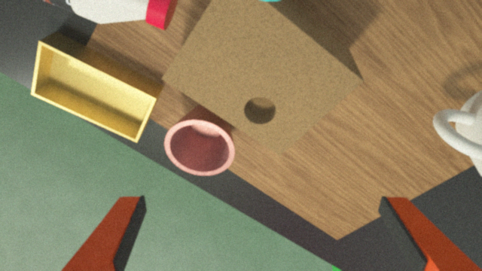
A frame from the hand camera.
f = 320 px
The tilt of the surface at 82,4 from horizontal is 23 degrees.
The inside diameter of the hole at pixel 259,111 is 2.4 cm.
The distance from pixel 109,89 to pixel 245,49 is 15.9 cm.
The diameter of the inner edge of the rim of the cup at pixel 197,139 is 5.3 cm.
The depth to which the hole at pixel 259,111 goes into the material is 1.4 cm.
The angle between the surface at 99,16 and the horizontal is 49 degrees.
